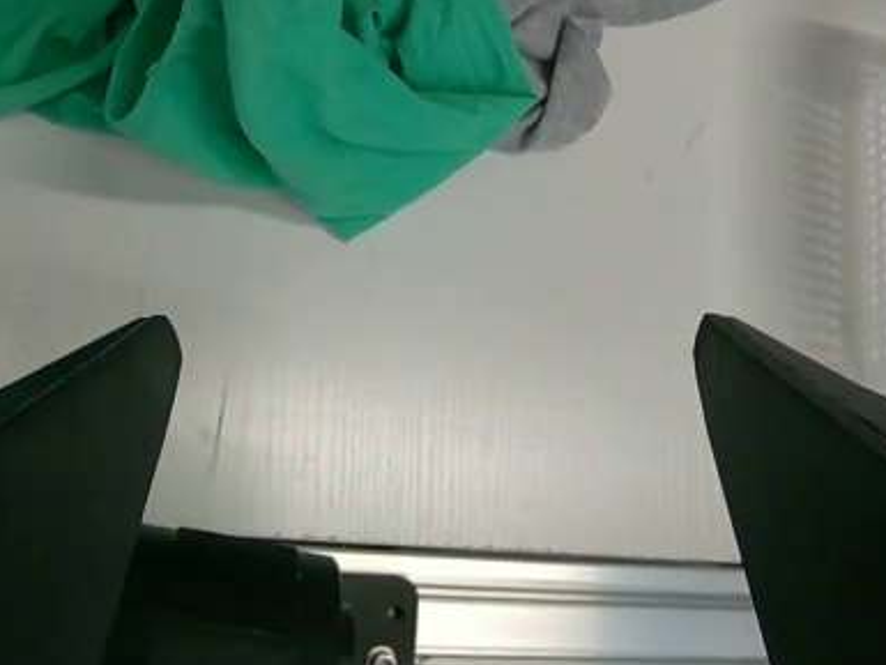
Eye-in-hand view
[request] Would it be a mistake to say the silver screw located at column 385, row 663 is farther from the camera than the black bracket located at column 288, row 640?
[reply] no
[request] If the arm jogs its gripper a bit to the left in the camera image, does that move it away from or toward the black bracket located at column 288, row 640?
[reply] toward
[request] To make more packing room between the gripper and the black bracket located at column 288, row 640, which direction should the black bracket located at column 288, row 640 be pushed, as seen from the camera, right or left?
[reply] left
